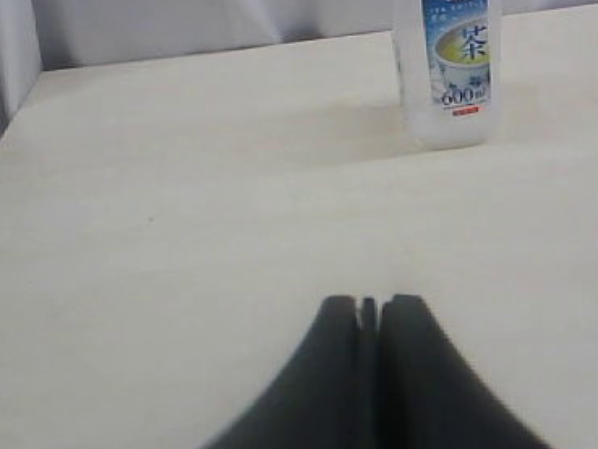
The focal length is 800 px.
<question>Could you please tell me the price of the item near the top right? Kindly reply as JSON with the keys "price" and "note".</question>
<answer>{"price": null, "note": "I'm sorry, the price can't be told from this photo."}</answer>
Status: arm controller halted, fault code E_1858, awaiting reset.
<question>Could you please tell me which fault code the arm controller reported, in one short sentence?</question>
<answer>The arm controller reported fault code E_1858.</answer>
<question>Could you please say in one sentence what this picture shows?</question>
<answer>A whitish bottle with a blue label stands on a pale surface, with dark gripper fingers reaching in from the bottom edge.</answer>
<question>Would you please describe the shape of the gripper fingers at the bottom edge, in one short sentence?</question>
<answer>They look like a pair of wedges that narrow towards their tips.</answer>
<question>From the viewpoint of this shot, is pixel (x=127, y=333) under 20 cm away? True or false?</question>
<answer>False</answer>
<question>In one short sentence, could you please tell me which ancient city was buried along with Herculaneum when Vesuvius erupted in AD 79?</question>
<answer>The city of Pompeii was buried in that eruption.</answer>
